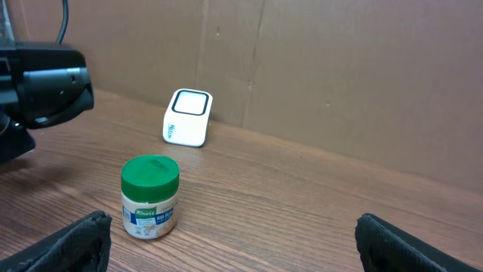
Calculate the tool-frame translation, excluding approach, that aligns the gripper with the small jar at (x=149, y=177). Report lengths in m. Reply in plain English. Move 0.100 metres left and 0.083 metres down.
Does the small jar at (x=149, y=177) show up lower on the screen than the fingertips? No.
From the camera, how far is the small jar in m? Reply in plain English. About 0.269 metres.
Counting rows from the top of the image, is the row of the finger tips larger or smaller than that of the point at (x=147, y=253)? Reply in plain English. The row number is smaller for the finger tips.
